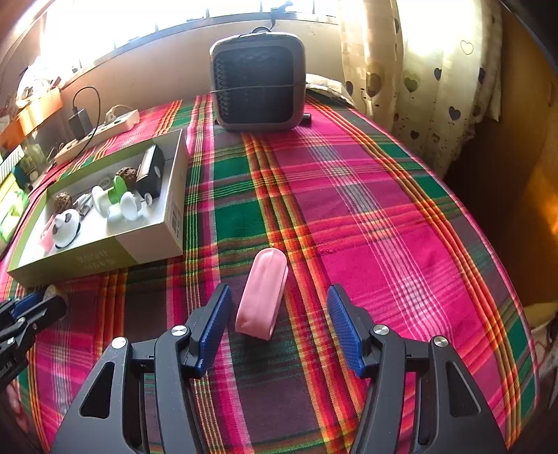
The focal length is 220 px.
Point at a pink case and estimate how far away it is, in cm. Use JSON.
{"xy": [262, 295], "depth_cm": 10.5}
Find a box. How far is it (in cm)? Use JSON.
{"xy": [153, 241], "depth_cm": 12.2}
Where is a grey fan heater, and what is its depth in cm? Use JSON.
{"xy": [258, 82], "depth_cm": 20.0}
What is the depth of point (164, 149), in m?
0.210
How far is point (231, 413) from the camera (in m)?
0.082
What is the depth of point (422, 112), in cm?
51.8
